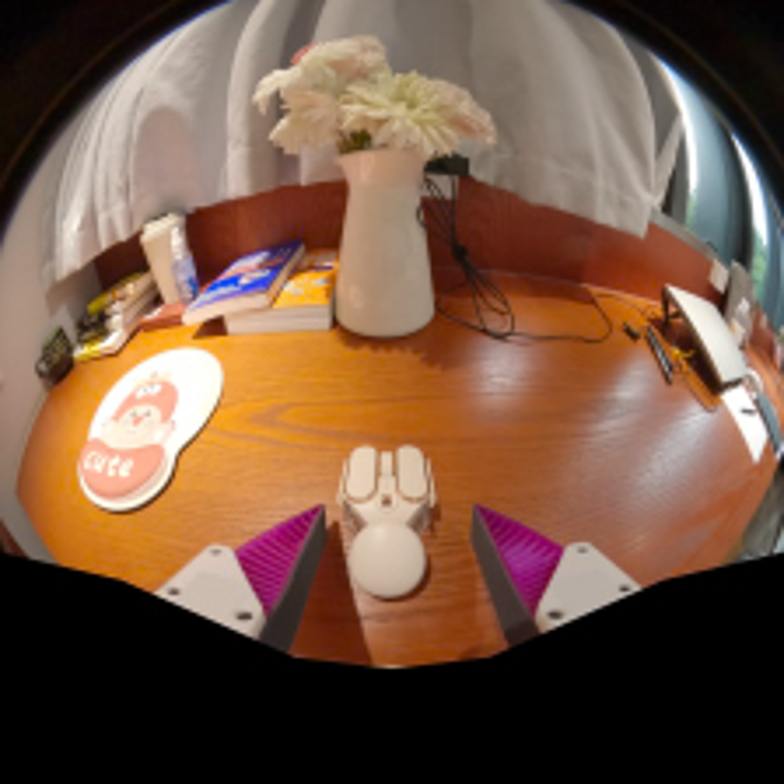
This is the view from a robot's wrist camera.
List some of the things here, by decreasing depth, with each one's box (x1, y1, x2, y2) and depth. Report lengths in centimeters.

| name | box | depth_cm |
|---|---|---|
| blue book | [182, 242, 304, 326] | 37.0 |
| yellow book | [224, 248, 340, 332] | 36.3 |
| white vase | [336, 150, 434, 336] | 32.7 |

